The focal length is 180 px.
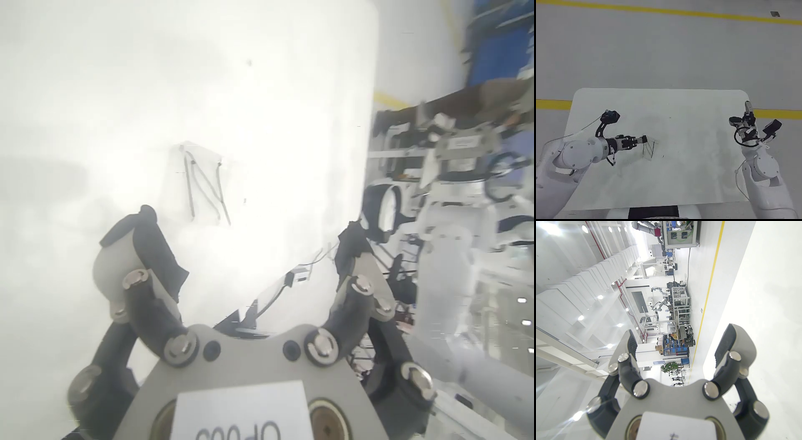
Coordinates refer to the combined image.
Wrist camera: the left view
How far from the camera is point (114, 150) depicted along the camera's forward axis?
0.655 feet

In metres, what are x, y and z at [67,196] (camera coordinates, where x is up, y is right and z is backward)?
(0.021, -0.186, -0.183)

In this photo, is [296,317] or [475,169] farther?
[296,317]

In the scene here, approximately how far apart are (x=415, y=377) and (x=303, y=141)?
1.333 ft

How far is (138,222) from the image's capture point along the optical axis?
99 millimetres

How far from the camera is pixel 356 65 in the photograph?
470 millimetres

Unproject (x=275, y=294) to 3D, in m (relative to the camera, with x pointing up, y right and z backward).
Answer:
(-0.654, 0.159, -1.584)

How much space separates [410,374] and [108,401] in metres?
0.103

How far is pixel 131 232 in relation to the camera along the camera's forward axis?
0.093m

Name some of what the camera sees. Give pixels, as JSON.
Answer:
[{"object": "clear film", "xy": [172, 182]}]

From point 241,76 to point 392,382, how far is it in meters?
0.352

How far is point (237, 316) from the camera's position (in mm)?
826

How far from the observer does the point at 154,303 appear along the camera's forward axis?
72 mm

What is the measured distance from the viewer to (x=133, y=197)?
21.9 centimetres

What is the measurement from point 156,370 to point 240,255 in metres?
0.290

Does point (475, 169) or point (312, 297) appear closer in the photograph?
point (475, 169)

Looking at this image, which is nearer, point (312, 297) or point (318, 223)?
point (318, 223)

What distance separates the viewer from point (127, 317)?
7.8cm
